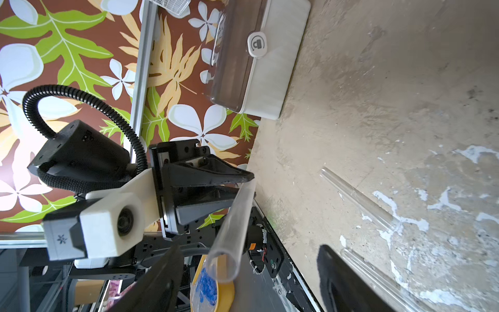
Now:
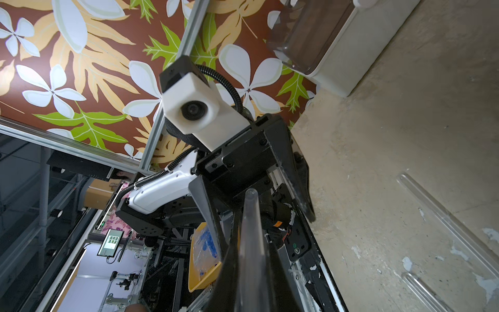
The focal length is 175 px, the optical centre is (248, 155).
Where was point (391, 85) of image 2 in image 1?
[301, 102]
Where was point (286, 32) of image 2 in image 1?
[211, 87]
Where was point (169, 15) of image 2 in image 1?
[116, 98]
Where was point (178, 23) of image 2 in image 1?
[125, 102]
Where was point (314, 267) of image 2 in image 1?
[290, 276]
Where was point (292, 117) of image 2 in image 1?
[249, 145]
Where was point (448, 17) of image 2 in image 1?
[318, 47]
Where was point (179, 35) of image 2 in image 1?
[129, 110]
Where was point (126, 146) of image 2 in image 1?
hidden
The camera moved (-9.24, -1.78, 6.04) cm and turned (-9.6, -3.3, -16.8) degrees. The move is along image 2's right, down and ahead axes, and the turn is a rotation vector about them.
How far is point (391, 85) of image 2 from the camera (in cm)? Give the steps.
In image 1: (301, 102)
Lens distortion: small, but non-square pixels can throw off triangulation
Depth by eye ≈ 36.6 cm
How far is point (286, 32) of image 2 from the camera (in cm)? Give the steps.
In image 1: (211, 87)
Lens distortion: small, but non-square pixels can throw off triangulation
Depth by eye ≈ 38.2 cm
